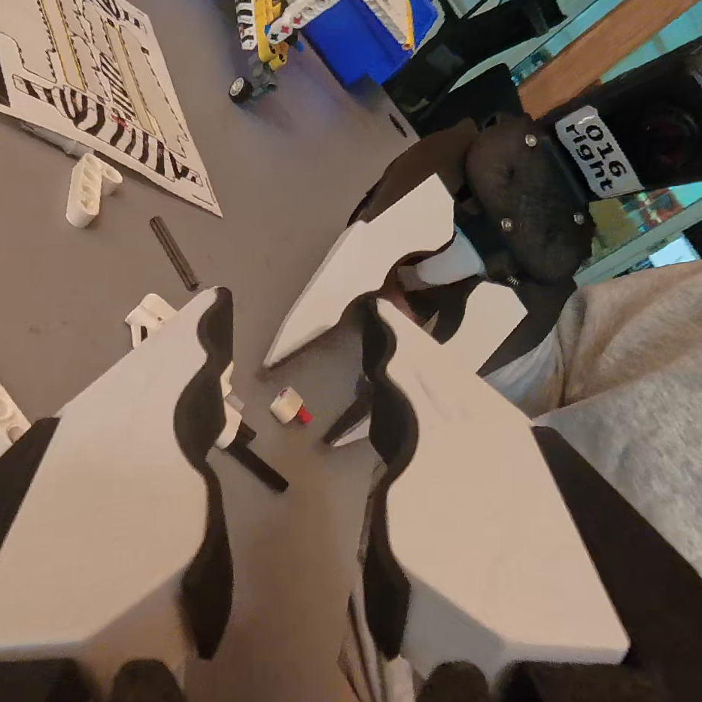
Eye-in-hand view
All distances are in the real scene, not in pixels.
The segment joining the spot at pixel <581, 273> and the spot at pixel <599, 554> has a length of 4.460 m.
Between the spot at pixel <200, 599> and the spot at pixel <645, 361>, the one that comes first in depth is the spot at pixel <200, 599>.
Taking depth into account, the spot at pixel <645, 361> and the spot at pixel <94, 502> are 0.357 m apart.
Looking through the camera, the spot at pixel <581, 273> is about 4.232 m away.
The actual distance between the spot at pixel <132, 293> and the spot at pixel <244, 205> is close to 0.116 m.
